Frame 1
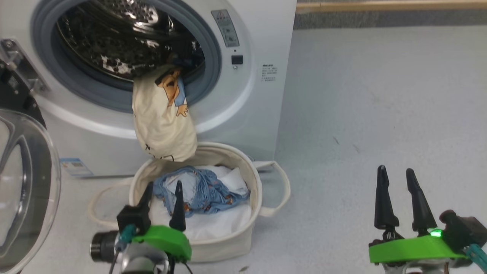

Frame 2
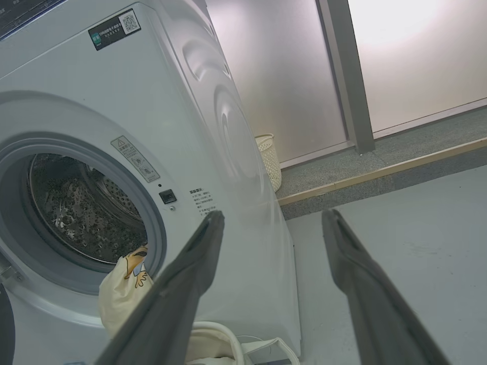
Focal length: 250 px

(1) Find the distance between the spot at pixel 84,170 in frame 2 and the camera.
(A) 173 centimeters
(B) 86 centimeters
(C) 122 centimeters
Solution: B
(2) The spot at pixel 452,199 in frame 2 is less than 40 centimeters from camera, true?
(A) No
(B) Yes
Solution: A
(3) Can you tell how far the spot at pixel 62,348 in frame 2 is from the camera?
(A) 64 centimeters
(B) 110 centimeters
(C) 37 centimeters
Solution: A
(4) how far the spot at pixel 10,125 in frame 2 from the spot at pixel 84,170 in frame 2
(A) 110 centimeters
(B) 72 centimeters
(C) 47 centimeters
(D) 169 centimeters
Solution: C
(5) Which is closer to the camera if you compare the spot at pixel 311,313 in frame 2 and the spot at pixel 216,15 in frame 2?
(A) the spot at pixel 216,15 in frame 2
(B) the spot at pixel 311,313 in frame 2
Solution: B
